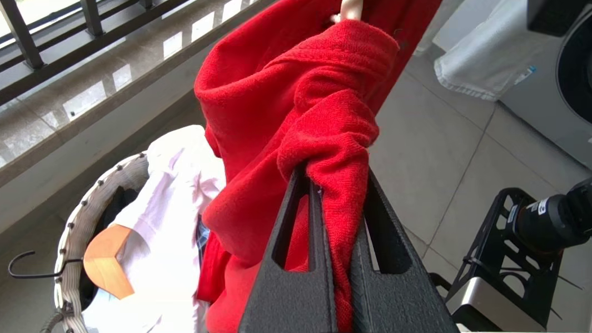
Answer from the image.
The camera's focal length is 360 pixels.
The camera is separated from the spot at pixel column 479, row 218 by 124 cm.
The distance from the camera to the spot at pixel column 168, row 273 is 56 cm.
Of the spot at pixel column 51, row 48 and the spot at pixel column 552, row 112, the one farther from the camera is the spot at pixel column 552, row 112.
